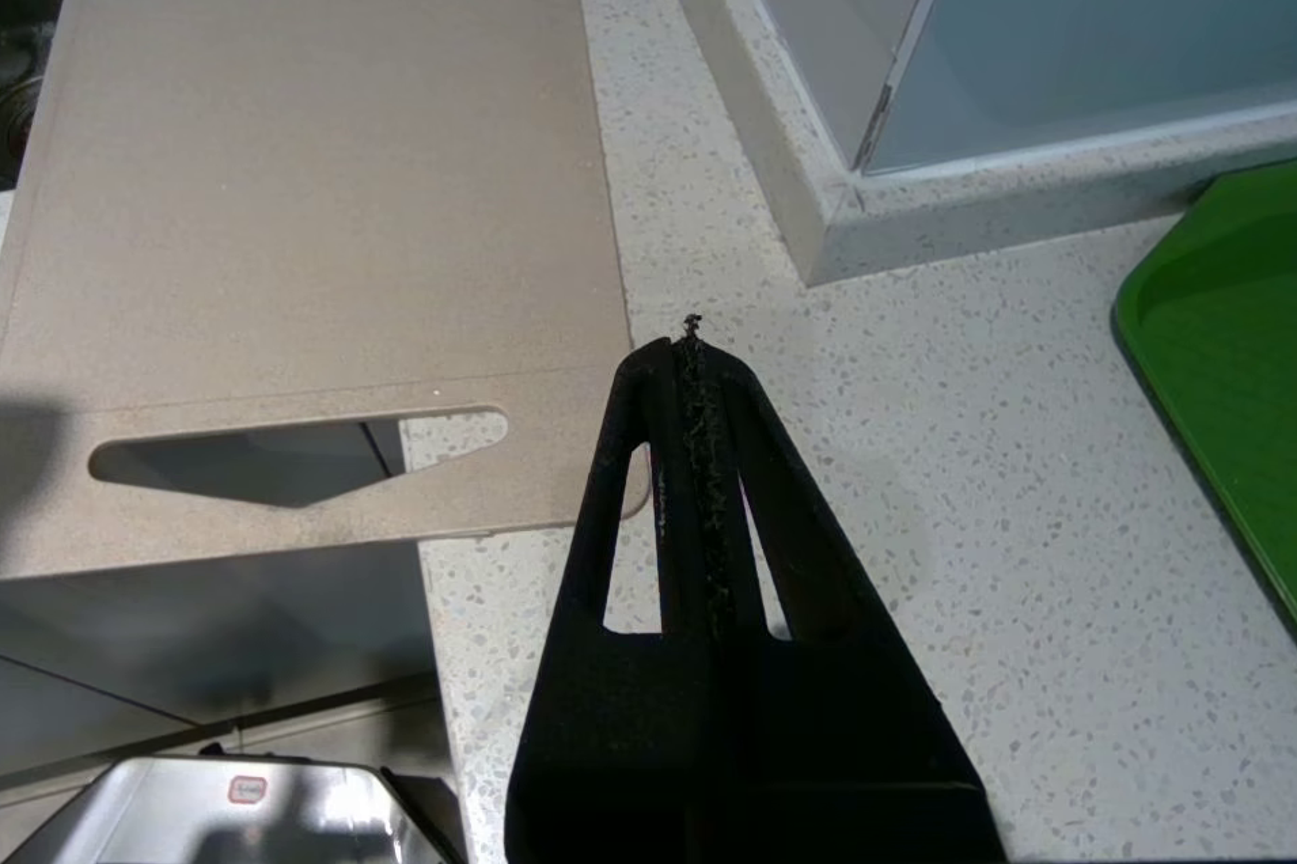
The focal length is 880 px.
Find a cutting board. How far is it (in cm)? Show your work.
Position in the image: (308, 238)
Opposite edges: (3, 245), (614, 245)
Apparent size = 614 - 3 = 611 px
Physical size ≈ 25.0 cm
Distance from the camera = focal length × physical size / apparent size = 880 × 25.0 / 611 = 36.0 cm
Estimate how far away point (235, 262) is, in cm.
35.3
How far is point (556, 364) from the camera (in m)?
0.335
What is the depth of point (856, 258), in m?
0.347
